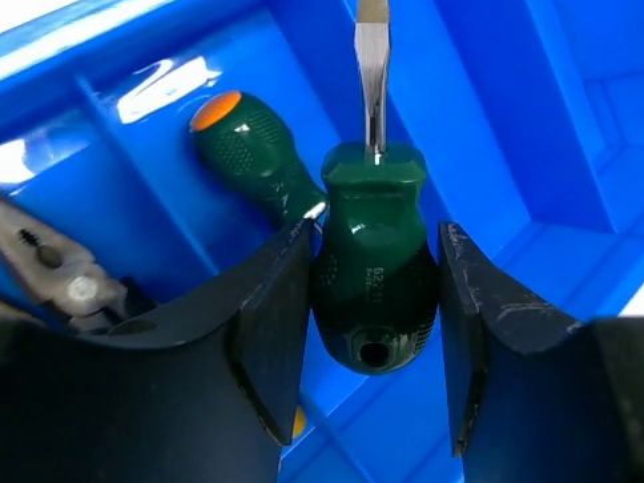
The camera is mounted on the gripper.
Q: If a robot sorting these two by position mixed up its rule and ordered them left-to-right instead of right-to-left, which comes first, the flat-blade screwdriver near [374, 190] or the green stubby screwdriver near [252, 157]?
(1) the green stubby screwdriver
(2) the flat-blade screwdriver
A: 1
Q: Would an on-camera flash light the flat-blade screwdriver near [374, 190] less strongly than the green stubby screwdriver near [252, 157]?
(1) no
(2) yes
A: 1
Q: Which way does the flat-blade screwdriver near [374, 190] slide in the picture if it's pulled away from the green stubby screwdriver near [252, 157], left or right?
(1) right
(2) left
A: 1
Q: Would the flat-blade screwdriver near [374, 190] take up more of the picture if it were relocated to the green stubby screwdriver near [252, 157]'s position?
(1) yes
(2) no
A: 2
